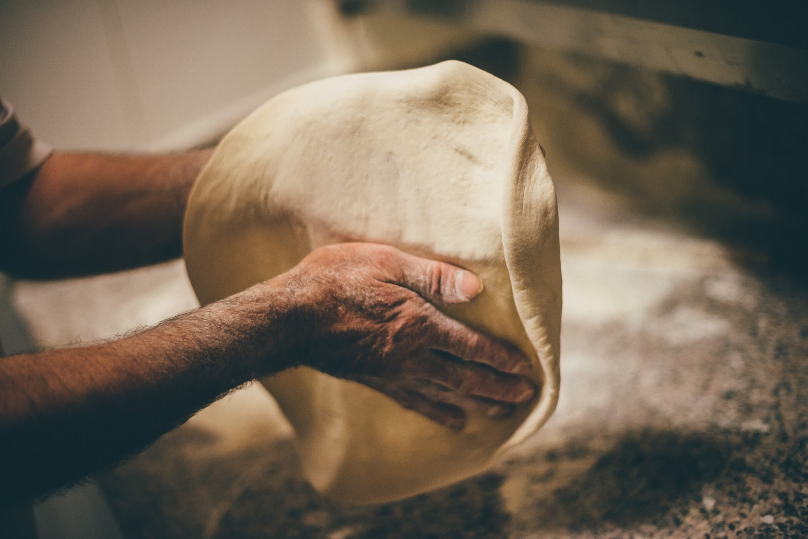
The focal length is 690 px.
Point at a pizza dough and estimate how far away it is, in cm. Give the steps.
Location: (404, 200)
Endpoints: (362, 74), (430, 488)
Size in pixels = √((430 − 362)² + (488 − 74)²) = 420 px
Physical size ≈ 29.0 cm
Depth = focal length × physical size ÷ size in pixels = 690 × 29.0 ÷ 420 = 47.6 cm
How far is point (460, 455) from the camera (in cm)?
53.0
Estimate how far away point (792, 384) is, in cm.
59.3
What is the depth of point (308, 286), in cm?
45.6
